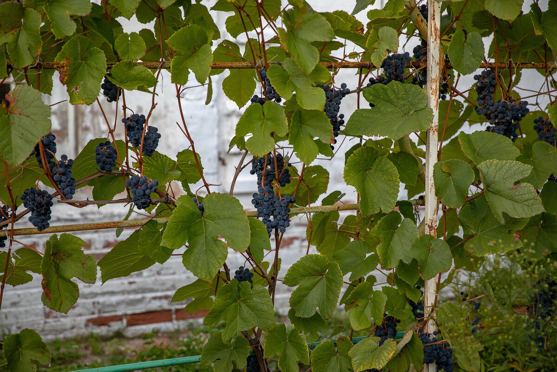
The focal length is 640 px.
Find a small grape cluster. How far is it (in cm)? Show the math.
Location: (334, 107)
Edge pixels: (333, 87), (334, 149)
Apparent size = √((334 - 333)² + (149 - 87)²) = 62 px
Actual size ≈ 12.1 cm
Distance = focal length × actual size / apparent size = 640 × 12.1 / 62 = 124.9 cm
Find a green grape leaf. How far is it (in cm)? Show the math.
Location: (391, 111)
Edge pixels: (347, 123), (426, 103)
Apparent size = √((426 - 347)² + (123 - 103)²) = 81 px
Actual size ≈ 15.5 cm
Distance = focal length × actual size / apparent size = 640 × 15.5 / 81 = 122.5 cm
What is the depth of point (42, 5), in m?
1.077
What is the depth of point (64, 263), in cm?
113.8
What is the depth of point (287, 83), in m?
1.149
